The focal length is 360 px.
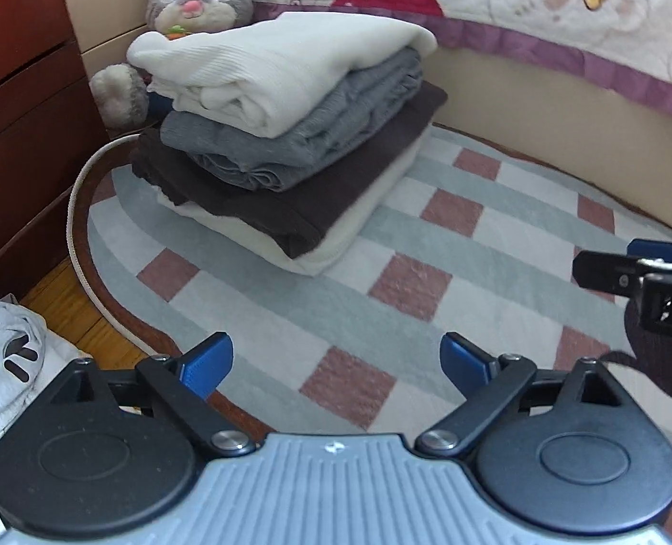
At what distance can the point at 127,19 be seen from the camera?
49.1 cm

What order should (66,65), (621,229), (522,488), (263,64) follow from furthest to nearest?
(621,229) > (66,65) > (263,64) > (522,488)

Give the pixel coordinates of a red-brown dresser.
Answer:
[7, 101]

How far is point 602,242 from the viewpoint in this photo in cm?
40.0

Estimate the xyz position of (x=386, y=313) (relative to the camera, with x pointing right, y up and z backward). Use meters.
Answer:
(0.050, -0.040, -0.349)

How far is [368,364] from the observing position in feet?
1.040

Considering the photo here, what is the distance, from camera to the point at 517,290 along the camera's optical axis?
14.13 inches

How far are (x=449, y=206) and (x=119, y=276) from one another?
427 mm

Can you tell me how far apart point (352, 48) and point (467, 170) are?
0.301m

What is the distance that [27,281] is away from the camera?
37.3 cm

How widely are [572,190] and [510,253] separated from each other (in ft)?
0.696

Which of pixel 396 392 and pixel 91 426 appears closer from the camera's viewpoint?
pixel 91 426

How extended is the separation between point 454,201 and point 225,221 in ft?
0.950

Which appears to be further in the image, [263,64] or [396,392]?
[396,392]

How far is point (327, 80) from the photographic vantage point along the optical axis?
24.7 cm

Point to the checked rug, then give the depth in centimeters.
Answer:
[448,263], 38.5 centimeters

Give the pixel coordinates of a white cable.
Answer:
(70, 225)

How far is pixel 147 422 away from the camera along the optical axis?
0.203 feet

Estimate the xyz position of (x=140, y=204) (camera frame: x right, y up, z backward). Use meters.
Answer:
(-0.279, 0.095, -0.451)

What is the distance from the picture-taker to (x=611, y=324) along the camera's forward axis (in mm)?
321

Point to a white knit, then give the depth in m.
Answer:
(276, 68), 0.216 m
